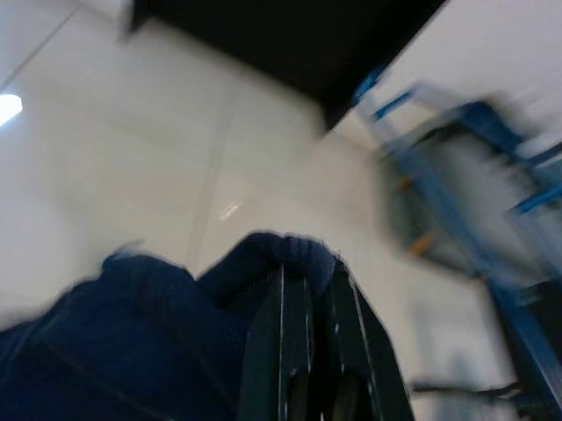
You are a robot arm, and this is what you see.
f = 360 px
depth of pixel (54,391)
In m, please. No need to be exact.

0.12m from the camera.

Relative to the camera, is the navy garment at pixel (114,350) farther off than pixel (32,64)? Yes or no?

no

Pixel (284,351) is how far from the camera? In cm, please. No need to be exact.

I'd say 7cm.

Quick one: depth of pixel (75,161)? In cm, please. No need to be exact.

87cm.

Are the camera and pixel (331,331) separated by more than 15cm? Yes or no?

no

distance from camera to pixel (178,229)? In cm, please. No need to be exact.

That's 88cm.

